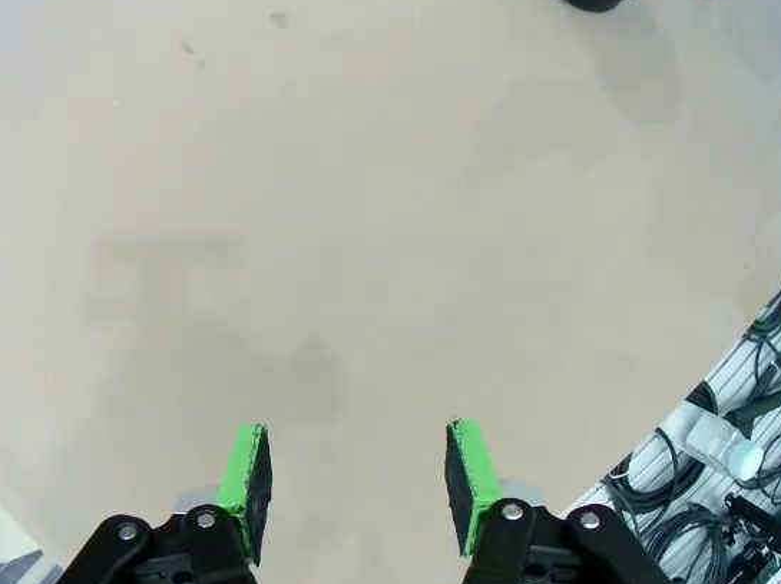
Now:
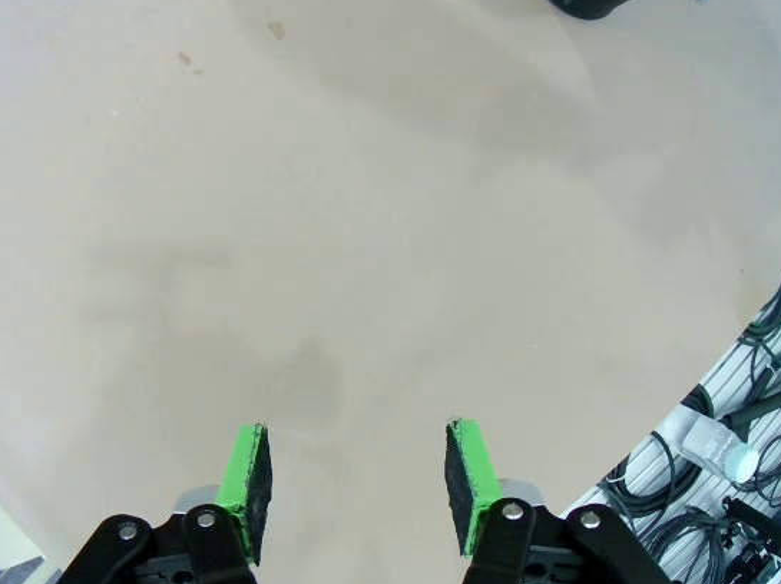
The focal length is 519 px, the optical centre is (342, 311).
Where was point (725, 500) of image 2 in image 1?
[728, 497]
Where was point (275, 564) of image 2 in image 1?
[276, 564]
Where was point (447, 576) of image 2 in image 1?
[449, 571]
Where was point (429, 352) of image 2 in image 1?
[432, 349]
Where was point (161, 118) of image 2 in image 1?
[160, 110]
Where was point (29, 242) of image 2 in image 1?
[26, 237]
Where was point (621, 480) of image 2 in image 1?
[624, 476]
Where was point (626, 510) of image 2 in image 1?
[629, 506]
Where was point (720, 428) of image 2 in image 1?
[724, 425]
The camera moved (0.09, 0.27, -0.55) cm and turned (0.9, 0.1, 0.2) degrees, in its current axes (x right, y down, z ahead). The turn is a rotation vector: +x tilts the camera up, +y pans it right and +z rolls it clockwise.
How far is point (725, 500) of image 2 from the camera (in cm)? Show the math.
In image 1: (728, 497)
Lens distortion: too large to triangulate
Depth by eye ≈ 56.4 cm
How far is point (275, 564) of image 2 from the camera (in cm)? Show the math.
In image 1: (276, 564)
Lens distortion: too large to triangulate
Depth by eye ≈ 35.1 cm
